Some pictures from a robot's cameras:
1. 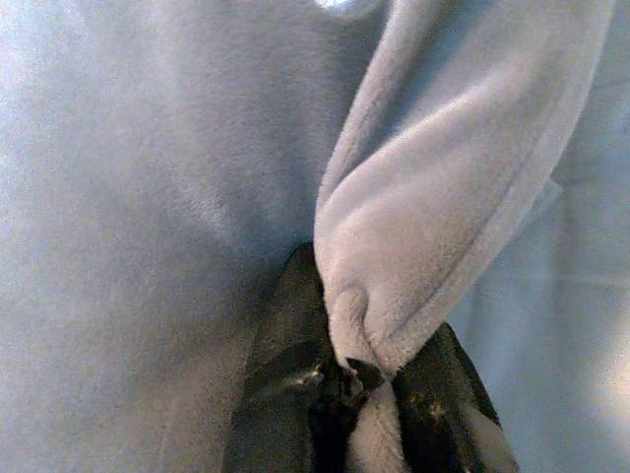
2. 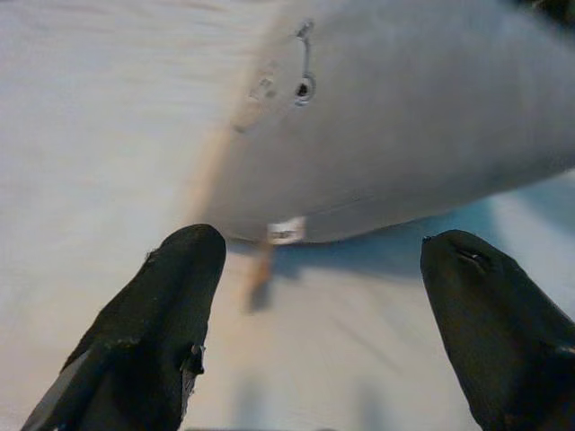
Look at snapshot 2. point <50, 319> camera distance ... 25.8 cm
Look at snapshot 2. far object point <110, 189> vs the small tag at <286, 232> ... point <110, 189>
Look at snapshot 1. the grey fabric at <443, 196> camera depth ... 6.0 cm
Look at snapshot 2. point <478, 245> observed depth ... 8.3 cm
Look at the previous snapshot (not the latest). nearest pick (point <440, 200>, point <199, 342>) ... point <440, 200>
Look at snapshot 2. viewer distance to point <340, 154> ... 20.7 cm
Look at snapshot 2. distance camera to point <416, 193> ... 20.3 cm
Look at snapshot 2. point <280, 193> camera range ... 22.9 cm
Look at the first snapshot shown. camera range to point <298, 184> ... 8.2 cm
